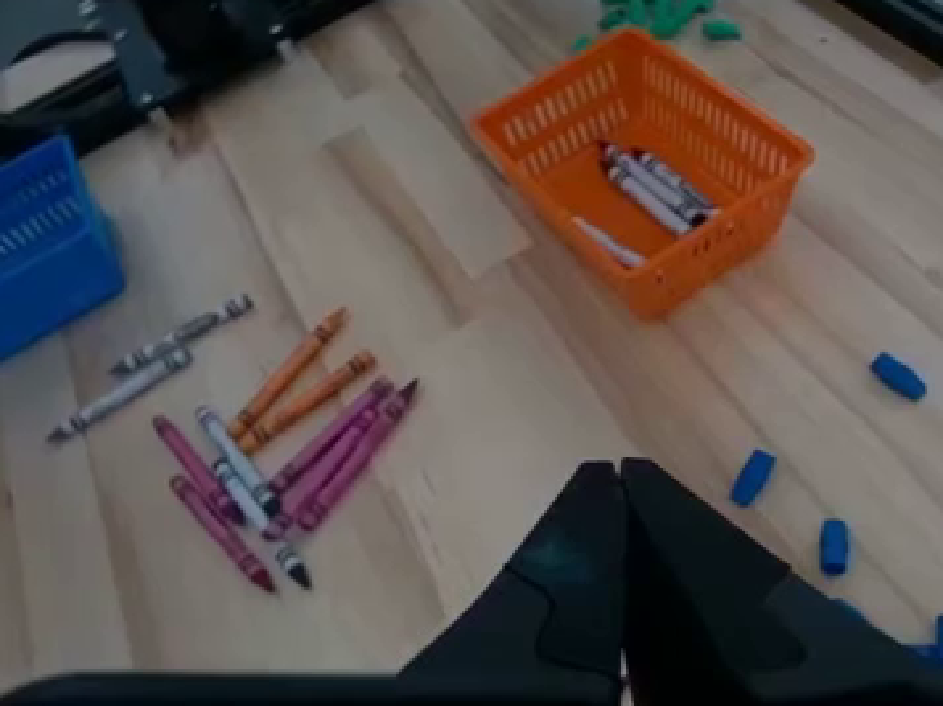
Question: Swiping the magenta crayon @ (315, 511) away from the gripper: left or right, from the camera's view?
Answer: left

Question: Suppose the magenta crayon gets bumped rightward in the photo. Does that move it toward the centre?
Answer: yes

